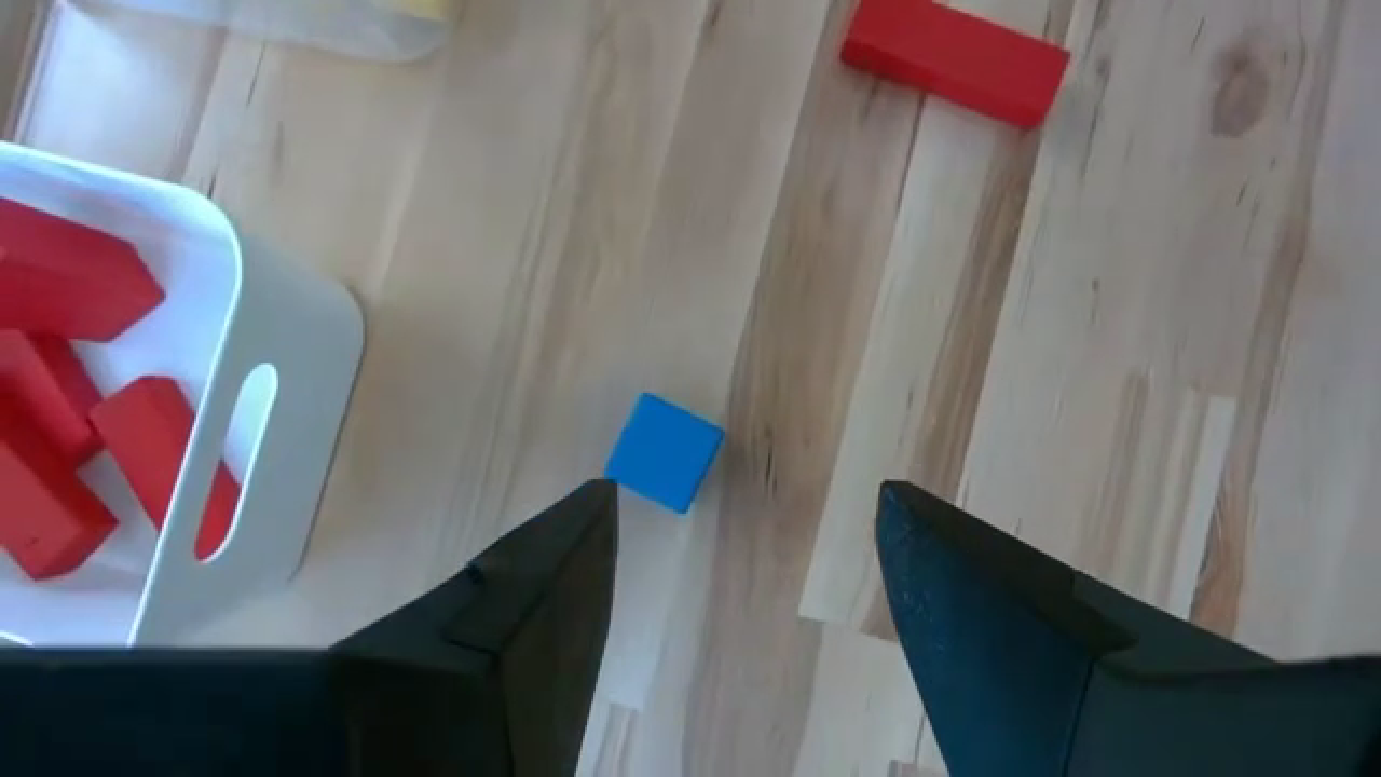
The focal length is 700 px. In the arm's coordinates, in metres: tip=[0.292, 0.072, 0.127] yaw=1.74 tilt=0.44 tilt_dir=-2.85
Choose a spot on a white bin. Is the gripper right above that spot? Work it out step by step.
White bin: pixel (251, 333)
Spot straight below the gripper: (747, 484)
Offset right in the picture ~ -0.136 m
Offset up in the picture ~ 0.042 m
Picture right, in the arm's axes = (cos(yaw), sin(yaw)) = (cos(1.74), sin(1.74)) = (-0.168, 0.986)
Picture up, in the arm's axes = (-sin(yaw), cos(yaw)) = (-0.986, -0.168)
Move = offset right * picture right + offset up * picture up = -0.136 * (-0.168, 0.986) + 0.042 * (-0.986, -0.168) = (-0.019, -0.141) m
Goal = tip + move = (0.292, 0.072) + (-0.019, -0.141) = (0.273, -0.069) m
Length of the move = sqrt((-0.019)**2 + (-0.141)**2) = 0.142 m
Lined up (within 0.02 m)? 0.142 >= 0.02, so no
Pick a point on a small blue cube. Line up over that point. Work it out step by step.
Small blue cube: pixel (670, 441)
Spot straight below the gripper: (747, 484)
Offset right in the picture ~ -0.025 m
Offset up in the picture ~ 0.014 m
Picture right, in the arm's axes = (cos(yaw), sin(yaw)) = (cos(1.74), sin(1.74)) = (-0.168, 0.986)
Picture up, in the arm's axes = (-sin(yaw), cos(yaw)) = (-0.986, -0.168)
Move = offset right * picture right + offset up * picture up = -0.025 * (-0.168, 0.986) + 0.014 * (-0.986, -0.168) = (-0.010, -0.027) m
Goal = tip + move = (0.292, 0.072) + (-0.010, -0.027) = (0.282, 0.045) m
Length of the move = sqrt((-0.010)**2 + (-0.027)**2) = 0.029 m
Lined up before moving (within 0.02 m)? 0.029 >= 0.02, so no
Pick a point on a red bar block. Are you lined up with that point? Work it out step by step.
Red bar block: pixel (78, 288)
Spot straight below the gripper: (747, 484)
Offset right in the picture ~ -0.221 m
Offset up in the picture ~ 0.065 m
Picture right, in the arm's axes = (cos(yaw), sin(yaw)) = (cos(1.74), sin(1.74)) = (-0.168, 0.986)
Picture up, in the arm's axes = (-sin(yaw), cos(yaw)) = (-0.986, -0.168)
Move = offset right * picture right + offset up * picture up = -0.221 * (-0.168, 0.986) + 0.065 * (-0.986, -0.168) = (-0.027, -0.229) m
Goal = tip + move = (0.292, 0.072) + (-0.027, -0.229) = (0.265, -0.157) m
Length of the move = sqrt((-0.027)**2 + (-0.229)**2) = 0.231 m
Lined up (within 0.02 m)? 0.231 >= 0.02, so no
